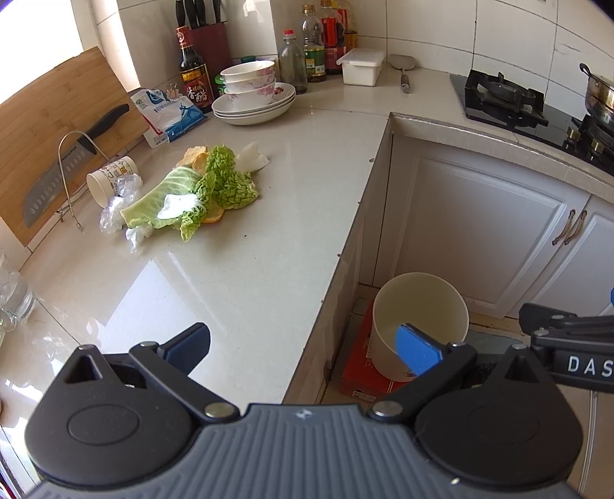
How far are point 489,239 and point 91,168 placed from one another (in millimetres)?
994

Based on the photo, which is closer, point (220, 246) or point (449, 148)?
point (220, 246)

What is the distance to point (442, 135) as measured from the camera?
52.2 centimetres

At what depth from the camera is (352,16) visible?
0.720 meters

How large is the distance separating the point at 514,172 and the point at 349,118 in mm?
429

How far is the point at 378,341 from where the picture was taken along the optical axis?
2.058 feet

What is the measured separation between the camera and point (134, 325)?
26.2 centimetres

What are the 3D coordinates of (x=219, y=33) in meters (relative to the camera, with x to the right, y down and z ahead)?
(-0.219, -0.585, 0.547)

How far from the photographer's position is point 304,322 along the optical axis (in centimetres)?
25.4

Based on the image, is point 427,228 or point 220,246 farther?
point 427,228

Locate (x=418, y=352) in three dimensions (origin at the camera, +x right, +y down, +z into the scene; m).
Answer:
(0.049, 0.041, 0.112)

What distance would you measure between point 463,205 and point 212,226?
650 mm

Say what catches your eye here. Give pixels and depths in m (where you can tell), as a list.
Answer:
- bag (169, 115): 0.520 m
- knife (73, 165): 0.359 m
- tipped paper cup (109, 180): 0.382 m
- white scrap (251, 156): 0.408 m
- white box (361, 65): 0.602 m
- cutting board (46, 127)

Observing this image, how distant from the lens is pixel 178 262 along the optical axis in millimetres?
313

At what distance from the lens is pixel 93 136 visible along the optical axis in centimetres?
37.7

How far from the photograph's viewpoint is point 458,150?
574mm

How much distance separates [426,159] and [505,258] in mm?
423

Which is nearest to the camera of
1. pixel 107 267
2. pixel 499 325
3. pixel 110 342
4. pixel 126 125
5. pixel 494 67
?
pixel 110 342
